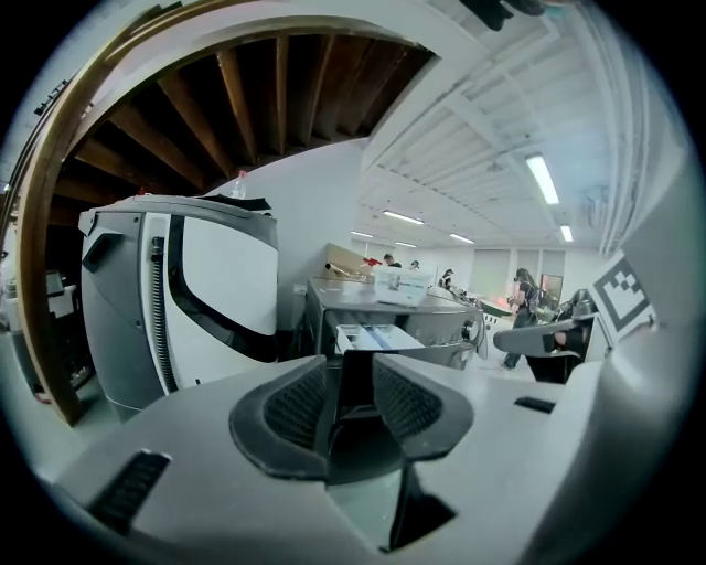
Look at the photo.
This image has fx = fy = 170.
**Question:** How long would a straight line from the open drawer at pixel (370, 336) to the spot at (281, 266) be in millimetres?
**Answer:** 1481

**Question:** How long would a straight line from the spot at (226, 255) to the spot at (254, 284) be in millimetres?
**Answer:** 108

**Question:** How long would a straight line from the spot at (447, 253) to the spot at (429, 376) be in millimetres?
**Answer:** 6986

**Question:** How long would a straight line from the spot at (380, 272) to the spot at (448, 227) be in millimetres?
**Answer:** 5698

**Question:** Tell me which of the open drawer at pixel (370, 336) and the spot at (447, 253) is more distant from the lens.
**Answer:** spot at (447, 253)

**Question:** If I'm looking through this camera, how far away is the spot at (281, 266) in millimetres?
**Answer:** 1603

